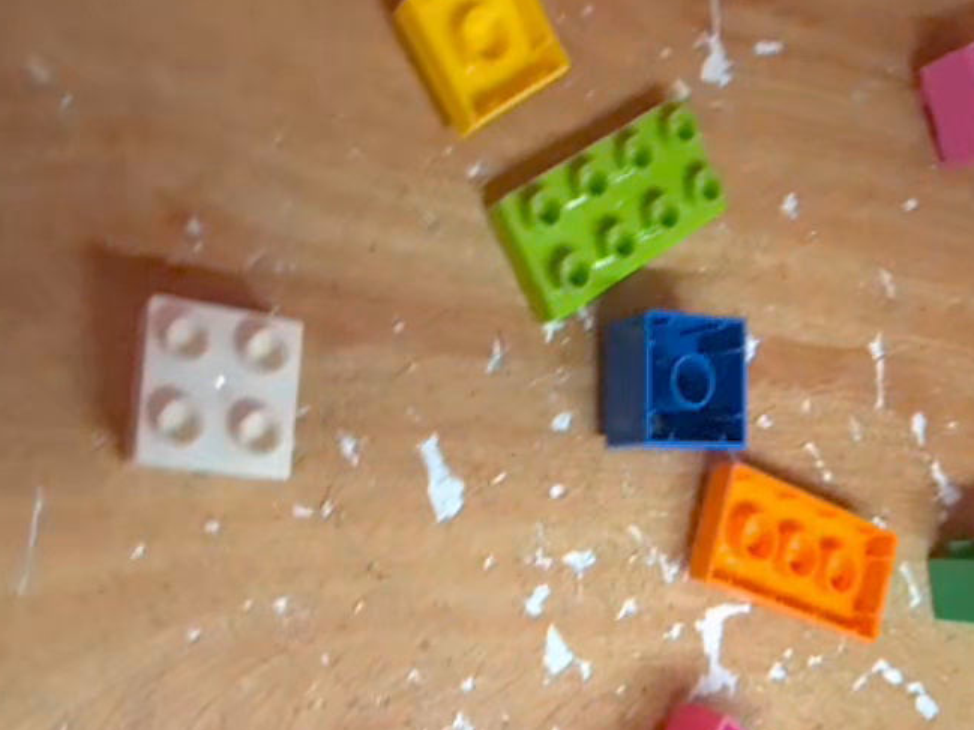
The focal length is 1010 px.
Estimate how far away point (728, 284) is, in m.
0.29
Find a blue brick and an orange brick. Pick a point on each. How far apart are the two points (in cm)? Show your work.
Blue brick: at (668, 356), depth ≈ 27.0 cm
Orange brick: at (788, 550), depth ≈ 28.3 cm
Difference across the image ≈ 6.1 cm
Depth difference = 28.3 − 27.0 = 1.3 cm
Distance = √(difference across the image² + depth difference²) = √(6.1² + 1.3²) = 6.2 cm
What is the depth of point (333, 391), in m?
0.24
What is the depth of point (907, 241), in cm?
32.1
